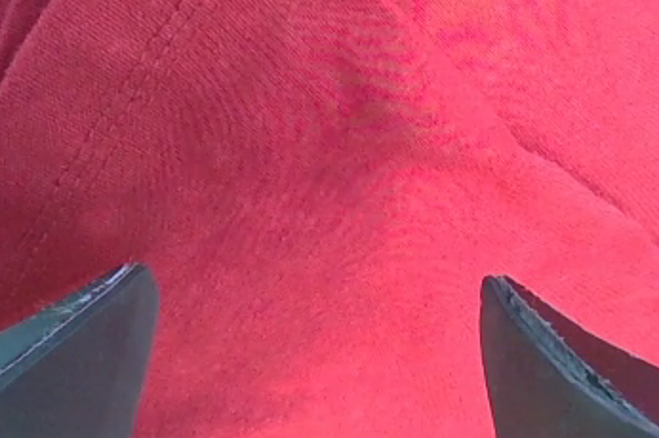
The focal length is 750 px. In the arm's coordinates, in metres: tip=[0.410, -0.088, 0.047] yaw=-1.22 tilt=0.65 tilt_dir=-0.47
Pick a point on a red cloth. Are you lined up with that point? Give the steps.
Red cloth: pixel (353, 27)
Spot straight below the gripper: (262, 233)
Gap right in the picture ≈ 0.022 m
Gap up in the picture ≈ 0.044 m
Picture right, in the arm's axes = (cos(yaw), sin(yaw)) = (cos(-1.22), sin(-1.22)) = (0.344, -0.939)
Picture up, in the arm's axes = (-sin(yaw), cos(yaw)) = (0.939, 0.344)
Move = gap right · picture right + gap up · picture up = 0.022 · (0.344, -0.939) + 0.044 · (0.939, 0.344) = (0.049, -0.006) m
Target = tip + move = (0.410, -0.088) + (0.049, -0.006) = (0.459, -0.094) m
Length of the move = √(0.049² + (-0.006)²) = 0.049 m
Lined up (within 0.02 m)? 0.049 ≥ 0.02, so no
